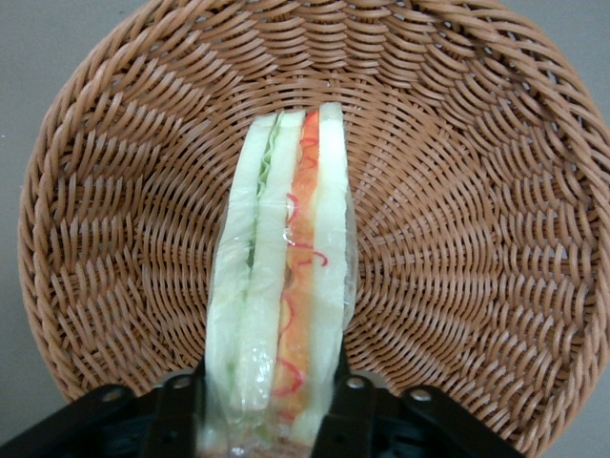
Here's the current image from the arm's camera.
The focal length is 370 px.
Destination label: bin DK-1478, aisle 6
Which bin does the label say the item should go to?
The label says it should go to bin DK-1478.
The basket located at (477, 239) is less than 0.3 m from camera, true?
yep
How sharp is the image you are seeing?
It is slightly soft and a bit grainy, but the main things are still easy to make out.
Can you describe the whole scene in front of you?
A round, brown woven basket sits on a plain grey surface and fills most of my view. In front of it is a sandwich in clear wrapping, with white bread and green and orange fillings. The black fingers of my gripper are on either side of the sandwich at the bottom of the view.
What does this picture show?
It shows a clear-wrapped sandwich between black gripper fingers, with a round brown wicker basket behind it on a grey surface.
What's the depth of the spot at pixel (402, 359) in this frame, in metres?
Somewhere near 0.230 m.
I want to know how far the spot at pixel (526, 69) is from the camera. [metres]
Estimated at 0.151 m.
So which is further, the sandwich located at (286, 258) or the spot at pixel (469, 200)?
The spot at pixel (469, 200) is farther.
